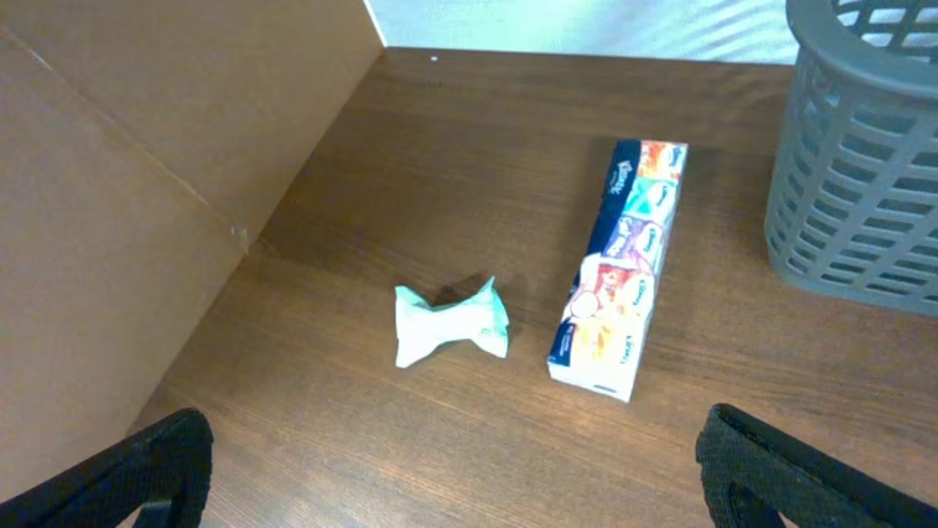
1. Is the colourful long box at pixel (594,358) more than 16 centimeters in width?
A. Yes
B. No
B.
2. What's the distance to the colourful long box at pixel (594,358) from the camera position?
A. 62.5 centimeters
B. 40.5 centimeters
B.
